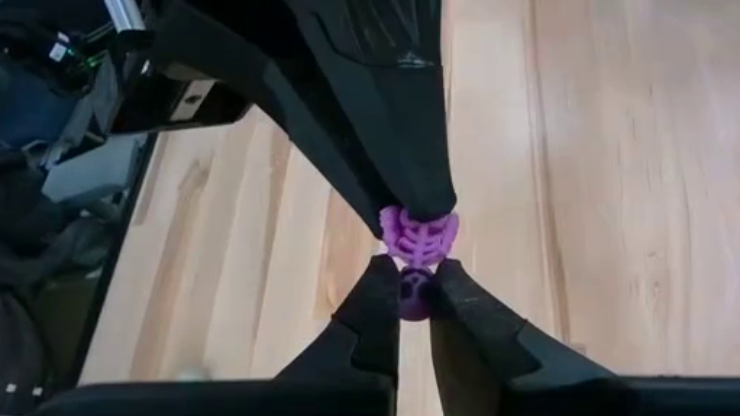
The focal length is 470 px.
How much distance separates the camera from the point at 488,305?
0.081 meters

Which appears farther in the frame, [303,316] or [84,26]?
[84,26]

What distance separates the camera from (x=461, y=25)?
320 mm

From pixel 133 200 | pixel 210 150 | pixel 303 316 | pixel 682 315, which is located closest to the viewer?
pixel 682 315

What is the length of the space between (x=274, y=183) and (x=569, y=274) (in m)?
0.220

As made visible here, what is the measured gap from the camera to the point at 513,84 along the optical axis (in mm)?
277

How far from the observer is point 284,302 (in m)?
0.301

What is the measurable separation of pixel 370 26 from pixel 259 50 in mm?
30

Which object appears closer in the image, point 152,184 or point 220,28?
point 220,28

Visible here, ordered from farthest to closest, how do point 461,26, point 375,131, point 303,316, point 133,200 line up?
point 133,200
point 461,26
point 303,316
point 375,131

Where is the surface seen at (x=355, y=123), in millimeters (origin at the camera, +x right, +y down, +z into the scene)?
(-3, -18, 102)

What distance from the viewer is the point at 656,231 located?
8.02 inches

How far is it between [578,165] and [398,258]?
167 mm

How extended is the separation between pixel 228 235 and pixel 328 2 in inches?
11.26

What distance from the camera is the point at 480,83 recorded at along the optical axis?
291 millimetres

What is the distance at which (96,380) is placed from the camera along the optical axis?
0.368 m

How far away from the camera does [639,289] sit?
19.8cm

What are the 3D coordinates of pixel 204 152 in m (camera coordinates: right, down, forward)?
(-0.147, -0.049, 0.423)

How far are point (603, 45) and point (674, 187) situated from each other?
0.094 meters

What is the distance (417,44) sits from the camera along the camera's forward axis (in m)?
0.103

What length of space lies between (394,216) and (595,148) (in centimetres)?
17.2

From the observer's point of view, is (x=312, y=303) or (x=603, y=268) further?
(x=312, y=303)

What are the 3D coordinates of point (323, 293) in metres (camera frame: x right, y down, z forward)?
(-0.028, 0.052, 0.287)
